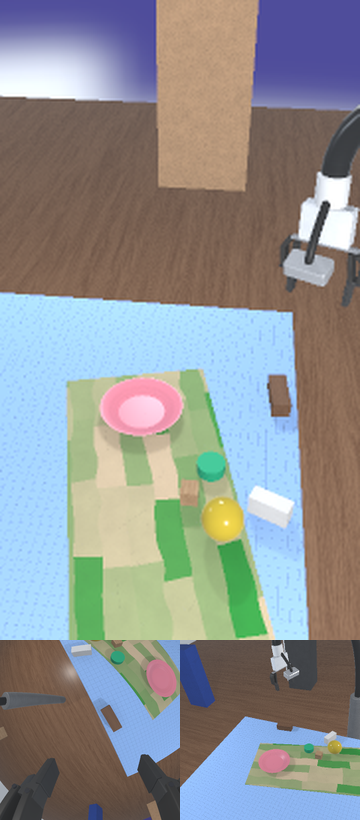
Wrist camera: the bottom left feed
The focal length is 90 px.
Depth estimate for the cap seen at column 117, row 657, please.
I'd say 24.3 cm.
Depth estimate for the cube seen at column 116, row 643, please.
I'd say 22.0 cm.
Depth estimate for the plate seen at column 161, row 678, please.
I'd say 25.5 cm.
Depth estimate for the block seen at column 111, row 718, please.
I'd say 29.7 cm.
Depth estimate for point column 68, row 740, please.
I'd say 128.5 cm.
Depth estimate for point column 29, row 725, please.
I'd say 128.5 cm.
